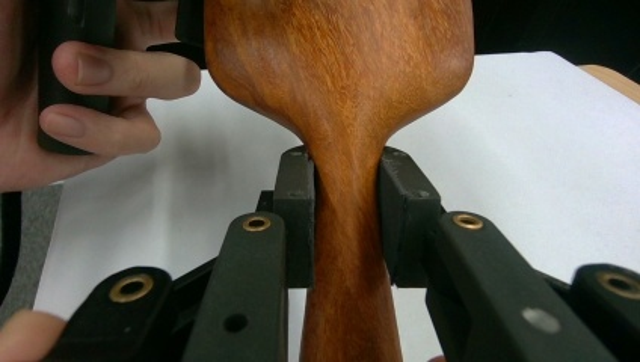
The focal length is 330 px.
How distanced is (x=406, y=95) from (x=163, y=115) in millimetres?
216

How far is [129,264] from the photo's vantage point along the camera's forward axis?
0.165m

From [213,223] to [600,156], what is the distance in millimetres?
304

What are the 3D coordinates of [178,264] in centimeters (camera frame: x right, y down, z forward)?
(-7.2, 4.3, 16.8)

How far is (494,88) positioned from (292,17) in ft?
1.022

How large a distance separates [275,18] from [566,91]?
0.375 m

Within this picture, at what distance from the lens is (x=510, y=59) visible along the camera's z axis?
1.240 feet

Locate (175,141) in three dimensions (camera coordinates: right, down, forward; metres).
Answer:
(-0.100, -0.028, 0.229)

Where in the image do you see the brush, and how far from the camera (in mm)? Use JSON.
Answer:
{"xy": [340, 68], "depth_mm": 80}

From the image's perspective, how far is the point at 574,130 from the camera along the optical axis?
289mm

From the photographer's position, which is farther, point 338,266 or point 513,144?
point 513,144

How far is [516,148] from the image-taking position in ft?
0.861

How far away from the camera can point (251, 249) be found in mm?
58

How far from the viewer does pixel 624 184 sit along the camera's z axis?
9.67 inches

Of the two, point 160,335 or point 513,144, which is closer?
point 160,335

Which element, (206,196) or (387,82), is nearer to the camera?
(387,82)

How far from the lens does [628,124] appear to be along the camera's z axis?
0.305 metres

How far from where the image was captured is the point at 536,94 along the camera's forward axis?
32.6 cm
